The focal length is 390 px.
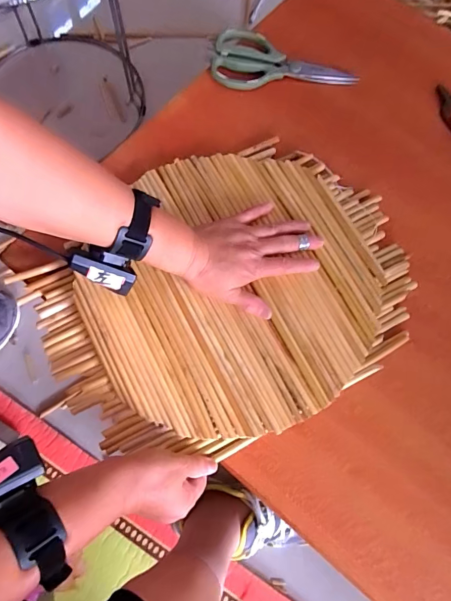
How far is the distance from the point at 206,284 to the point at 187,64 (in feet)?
2.48

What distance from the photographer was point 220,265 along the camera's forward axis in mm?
432

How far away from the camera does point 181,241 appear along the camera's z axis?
407 mm

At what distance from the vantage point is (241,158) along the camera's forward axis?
1.752 feet

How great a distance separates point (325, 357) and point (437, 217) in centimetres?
25.9

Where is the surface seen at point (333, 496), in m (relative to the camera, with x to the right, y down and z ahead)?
(0.115, 0.210, 0.419)

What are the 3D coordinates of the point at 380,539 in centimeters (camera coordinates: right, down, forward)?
(16.1, 25.0, 41.0)

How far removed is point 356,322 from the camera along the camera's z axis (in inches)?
18.49

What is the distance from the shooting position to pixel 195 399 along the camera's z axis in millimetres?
423

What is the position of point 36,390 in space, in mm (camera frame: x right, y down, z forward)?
(-319, 152, 639)

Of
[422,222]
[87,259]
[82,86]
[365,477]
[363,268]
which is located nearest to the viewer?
[87,259]

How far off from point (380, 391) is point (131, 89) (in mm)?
766

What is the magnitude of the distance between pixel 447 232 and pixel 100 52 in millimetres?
848

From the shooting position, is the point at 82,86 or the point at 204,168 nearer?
the point at 204,168

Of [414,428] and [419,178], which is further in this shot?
[419,178]

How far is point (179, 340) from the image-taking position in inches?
17.17

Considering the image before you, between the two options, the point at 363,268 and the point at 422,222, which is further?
the point at 422,222

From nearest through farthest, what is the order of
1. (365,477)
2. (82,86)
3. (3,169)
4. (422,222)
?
(3,169)
(365,477)
(422,222)
(82,86)

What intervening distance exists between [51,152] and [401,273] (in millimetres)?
407

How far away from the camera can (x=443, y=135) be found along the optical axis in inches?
23.12

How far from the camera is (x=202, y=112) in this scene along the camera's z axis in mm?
575

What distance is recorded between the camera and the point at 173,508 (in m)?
0.36

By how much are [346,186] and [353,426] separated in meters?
0.30
